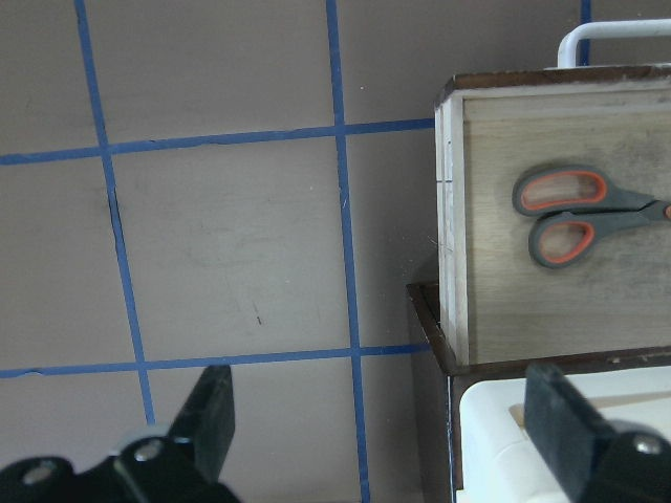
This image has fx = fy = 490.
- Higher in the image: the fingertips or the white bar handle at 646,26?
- In the image, the white bar handle at 646,26 appears higher than the fingertips.
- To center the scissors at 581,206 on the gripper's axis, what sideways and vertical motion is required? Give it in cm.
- Shift 16.3 centimeters right and 2.7 centimeters up.
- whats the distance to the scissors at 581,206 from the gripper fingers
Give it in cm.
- The gap is 27.8 centimeters.
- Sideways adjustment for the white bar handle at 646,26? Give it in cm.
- 19.0 centimeters right, more or less.
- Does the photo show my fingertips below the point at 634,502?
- No.
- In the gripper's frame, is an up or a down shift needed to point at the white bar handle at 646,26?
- It's up.
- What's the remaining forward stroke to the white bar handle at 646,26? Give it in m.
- About 0.213 meters, forward only.
